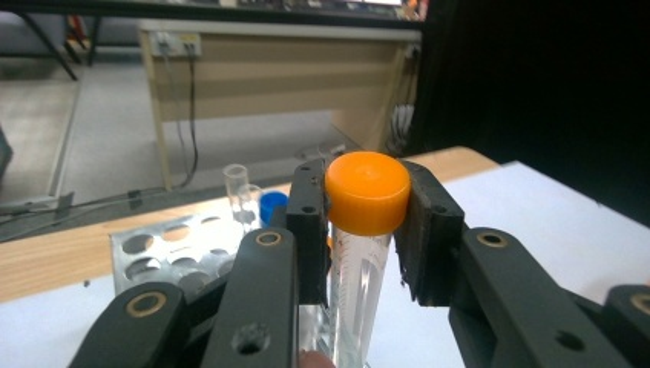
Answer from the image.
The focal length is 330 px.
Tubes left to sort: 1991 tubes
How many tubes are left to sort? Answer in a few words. 1991 tubes
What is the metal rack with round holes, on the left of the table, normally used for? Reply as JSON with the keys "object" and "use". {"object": "metal rack with round holes", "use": "holding tubes upright"}
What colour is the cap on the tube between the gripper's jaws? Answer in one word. Orange
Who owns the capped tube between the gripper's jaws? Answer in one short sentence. The photo can't show who owns the tube.
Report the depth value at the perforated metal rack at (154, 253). 0.20 m
